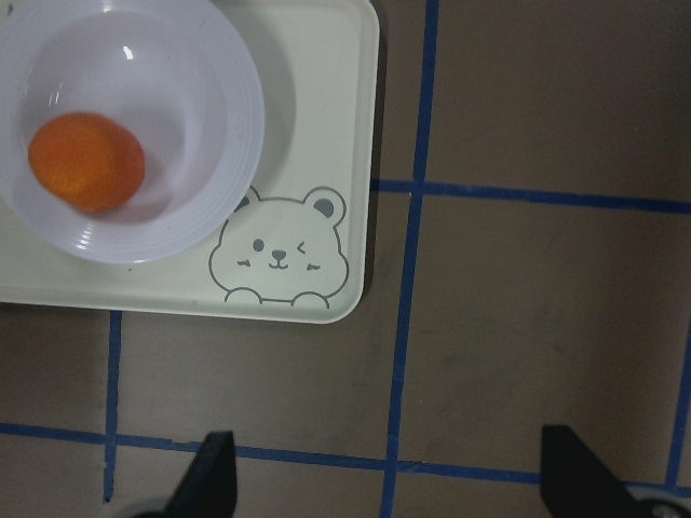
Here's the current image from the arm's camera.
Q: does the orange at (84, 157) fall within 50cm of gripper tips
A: Yes.
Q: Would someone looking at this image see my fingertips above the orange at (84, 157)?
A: No.
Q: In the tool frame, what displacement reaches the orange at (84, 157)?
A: 19.7cm to the left, then 10.7cm up, then 20.5cm forward.
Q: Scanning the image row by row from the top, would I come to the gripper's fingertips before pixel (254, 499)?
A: Yes.
